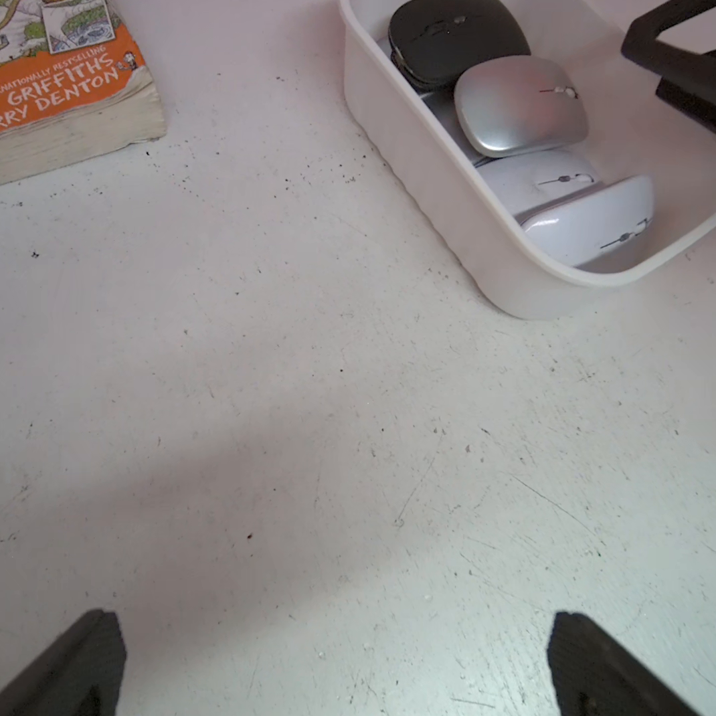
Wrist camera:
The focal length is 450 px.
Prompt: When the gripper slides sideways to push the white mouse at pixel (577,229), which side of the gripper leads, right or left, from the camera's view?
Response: right

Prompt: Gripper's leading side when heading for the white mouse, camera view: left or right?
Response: right

